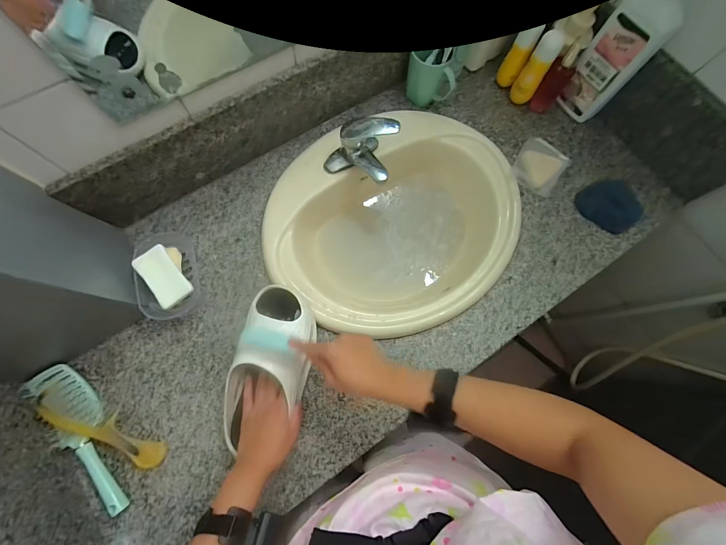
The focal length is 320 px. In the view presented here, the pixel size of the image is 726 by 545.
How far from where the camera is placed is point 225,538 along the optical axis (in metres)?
0.362

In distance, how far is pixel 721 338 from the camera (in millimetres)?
659

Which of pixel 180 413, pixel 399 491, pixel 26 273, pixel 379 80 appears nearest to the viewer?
pixel 399 491

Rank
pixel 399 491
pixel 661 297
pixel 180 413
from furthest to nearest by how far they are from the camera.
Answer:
pixel 661 297, pixel 180 413, pixel 399 491

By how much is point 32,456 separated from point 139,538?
196 mm

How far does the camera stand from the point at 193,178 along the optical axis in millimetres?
622

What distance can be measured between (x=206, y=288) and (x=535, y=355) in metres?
1.206

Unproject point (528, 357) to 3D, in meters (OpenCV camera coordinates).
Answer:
(0.644, 0.330, 1.254)

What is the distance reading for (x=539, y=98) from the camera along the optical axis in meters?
0.688

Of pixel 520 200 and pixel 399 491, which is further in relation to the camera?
pixel 520 200

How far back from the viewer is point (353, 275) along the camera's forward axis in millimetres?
662

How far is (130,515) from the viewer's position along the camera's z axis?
498 mm

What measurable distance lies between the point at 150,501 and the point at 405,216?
2.220 ft

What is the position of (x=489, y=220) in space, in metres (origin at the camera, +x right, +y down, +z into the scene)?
(0.261, -0.108, 0.669)

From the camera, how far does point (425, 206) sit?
2.338 ft

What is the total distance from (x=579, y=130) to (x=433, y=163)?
1.074 feet

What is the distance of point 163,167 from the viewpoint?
0.561 meters

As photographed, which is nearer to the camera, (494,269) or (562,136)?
(494,269)

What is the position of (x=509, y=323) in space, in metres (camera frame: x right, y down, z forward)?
(0.273, 0.094, 0.601)

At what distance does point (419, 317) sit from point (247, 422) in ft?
1.094

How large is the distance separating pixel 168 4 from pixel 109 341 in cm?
76.5

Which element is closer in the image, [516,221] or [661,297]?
[516,221]

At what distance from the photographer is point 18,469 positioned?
44.1cm
